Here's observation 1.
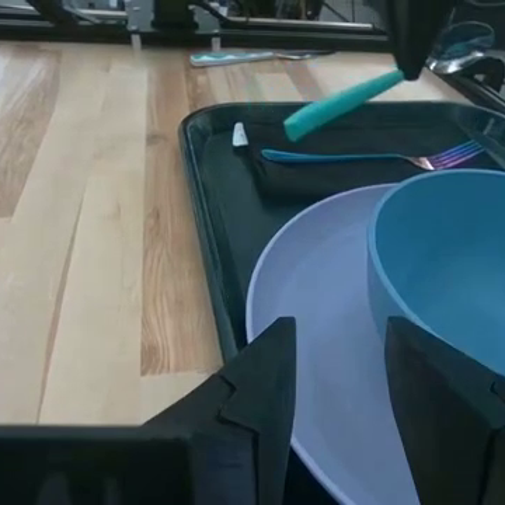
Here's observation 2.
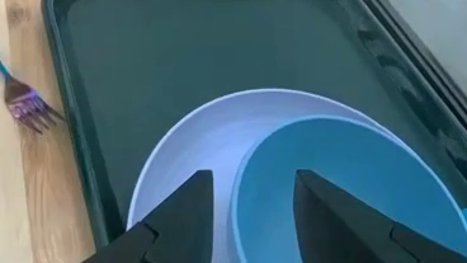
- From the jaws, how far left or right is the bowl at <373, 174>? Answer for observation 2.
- 10.2cm to the right
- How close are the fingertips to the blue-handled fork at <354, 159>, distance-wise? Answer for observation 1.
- 33.3cm
